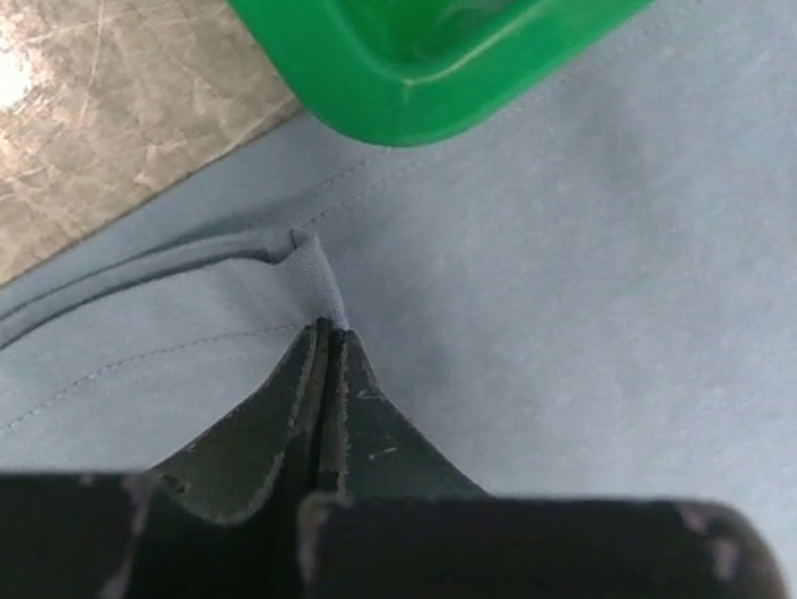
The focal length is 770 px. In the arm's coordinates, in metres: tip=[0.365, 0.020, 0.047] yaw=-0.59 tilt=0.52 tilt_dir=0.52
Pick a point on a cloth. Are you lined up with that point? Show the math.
Cloth: at (695, 273)
Spot straight below the gripper: (309, 284)
Offset right in the image ≈ 0.106 m
Offset up in the image ≈ -0.011 m
Image right, in the arm's axes = (cos(yaw), sin(yaw)) = (cos(-0.59), sin(-0.59)) = (0.831, -0.556)
Image up, in the arm's axes = (-sin(yaw), cos(yaw)) = (0.556, 0.831)
Move = offset right × image right + offset up × image up = 0.106 × (0.831, -0.556) + (-0.011) × (0.556, 0.831) = (0.082, -0.068) m
Target = tip + move = (0.365, 0.020) + (0.082, -0.068) = (0.447, -0.048) m
Length of the move = √(0.082² + (-0.068)²) = 0.107 m
Lined up (within 0.02 m)? 0.107 ≥ 0.02, so no
